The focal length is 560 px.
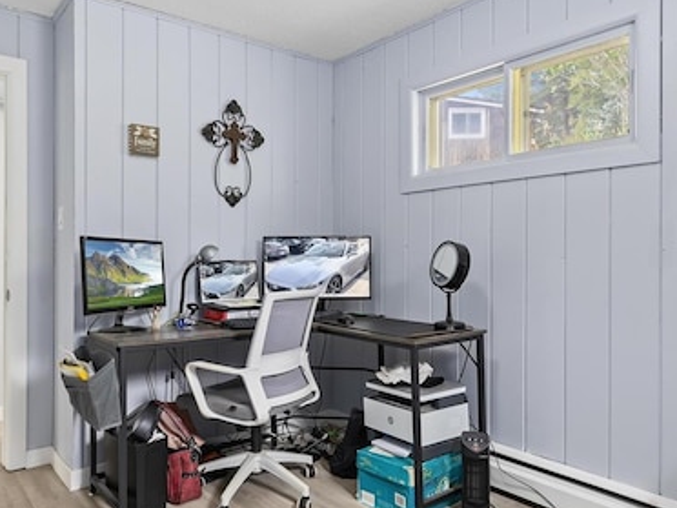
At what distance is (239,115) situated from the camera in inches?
128

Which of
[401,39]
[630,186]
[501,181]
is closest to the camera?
[630,186]

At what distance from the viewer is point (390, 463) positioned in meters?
2.40

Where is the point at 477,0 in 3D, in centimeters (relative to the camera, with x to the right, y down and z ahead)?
(67, -123, 280)

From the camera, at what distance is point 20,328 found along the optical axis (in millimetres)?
2728

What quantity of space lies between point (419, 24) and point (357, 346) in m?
1.88

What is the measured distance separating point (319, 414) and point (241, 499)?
107 cm

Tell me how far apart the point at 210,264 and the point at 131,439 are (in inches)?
40.6

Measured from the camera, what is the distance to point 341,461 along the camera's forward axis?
283cm

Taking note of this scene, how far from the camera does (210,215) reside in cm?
314

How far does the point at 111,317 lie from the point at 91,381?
2.00 feet

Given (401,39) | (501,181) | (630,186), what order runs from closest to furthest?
(630,186)
(501,181)
(401,39)

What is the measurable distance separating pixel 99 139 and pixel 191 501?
5.85ft

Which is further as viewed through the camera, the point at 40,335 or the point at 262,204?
the point at 262,204

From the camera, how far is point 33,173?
9.18ft

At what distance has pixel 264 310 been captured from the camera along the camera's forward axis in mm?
2271

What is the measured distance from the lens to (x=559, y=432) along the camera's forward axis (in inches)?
97.2

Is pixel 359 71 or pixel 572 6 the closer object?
pixel 572 6

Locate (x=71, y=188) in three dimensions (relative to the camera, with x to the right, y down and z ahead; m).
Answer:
(-1.30, -0.32, 2.63)

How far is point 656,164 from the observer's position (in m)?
2.18

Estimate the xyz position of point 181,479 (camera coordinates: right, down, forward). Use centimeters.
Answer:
(-71, 101, 245)

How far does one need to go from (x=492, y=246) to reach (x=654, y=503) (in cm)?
120
